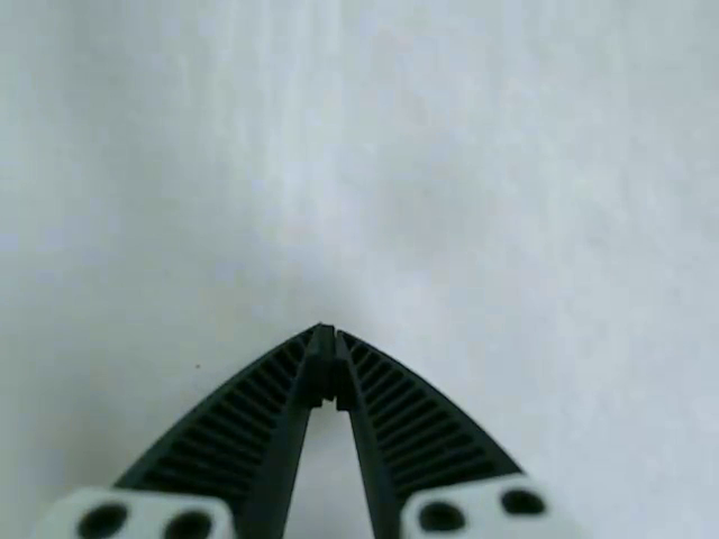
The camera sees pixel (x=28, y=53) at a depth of 5.7 inches.
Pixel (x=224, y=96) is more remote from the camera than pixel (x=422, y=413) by 1.5 inches.
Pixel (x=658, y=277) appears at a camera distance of 4.7 inches.
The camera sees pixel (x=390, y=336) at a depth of 5.2 inches.
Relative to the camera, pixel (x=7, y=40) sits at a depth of 5.7 inches.
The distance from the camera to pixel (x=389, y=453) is 3.4 inches.
